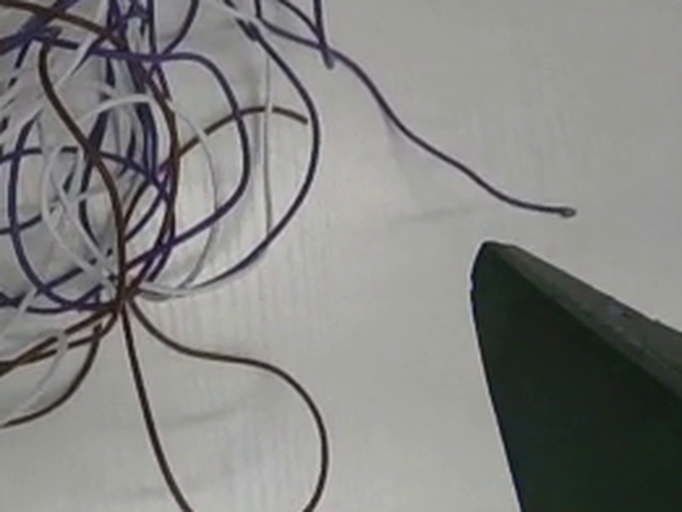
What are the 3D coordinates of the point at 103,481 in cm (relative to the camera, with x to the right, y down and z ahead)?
(-6.6, 6.3, 28.7)

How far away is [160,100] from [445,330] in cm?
11.3

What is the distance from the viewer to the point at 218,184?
0.973 feet

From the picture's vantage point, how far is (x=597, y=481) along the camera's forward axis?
0.115m

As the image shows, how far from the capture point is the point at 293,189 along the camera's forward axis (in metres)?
0.306

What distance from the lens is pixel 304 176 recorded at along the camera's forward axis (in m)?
0.307

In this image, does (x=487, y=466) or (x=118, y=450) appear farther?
(x=487, y=466)

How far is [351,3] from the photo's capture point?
1.024ft

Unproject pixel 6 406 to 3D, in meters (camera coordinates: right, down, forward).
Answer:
(-0.091, 0.041, 0.275)

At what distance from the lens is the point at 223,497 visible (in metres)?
0.301

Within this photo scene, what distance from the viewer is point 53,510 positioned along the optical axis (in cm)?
28.1

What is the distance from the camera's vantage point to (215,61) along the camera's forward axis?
29.5 cm

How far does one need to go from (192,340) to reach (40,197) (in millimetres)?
60

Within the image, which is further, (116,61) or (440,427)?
(440,427)

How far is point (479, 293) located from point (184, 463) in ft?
0.537

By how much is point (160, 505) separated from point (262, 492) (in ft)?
0.100

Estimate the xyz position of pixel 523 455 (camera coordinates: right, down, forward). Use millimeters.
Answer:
(22, 25, 137)

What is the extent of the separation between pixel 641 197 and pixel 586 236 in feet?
0.082

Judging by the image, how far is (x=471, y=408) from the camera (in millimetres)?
332

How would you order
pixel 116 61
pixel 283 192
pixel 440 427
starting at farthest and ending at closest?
pixel 440 427 > pixel 283 192 > pixel 116 61

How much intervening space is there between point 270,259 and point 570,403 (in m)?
0.189

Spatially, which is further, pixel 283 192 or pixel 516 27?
pixel 516 27

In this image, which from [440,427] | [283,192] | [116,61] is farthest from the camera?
[440,427]
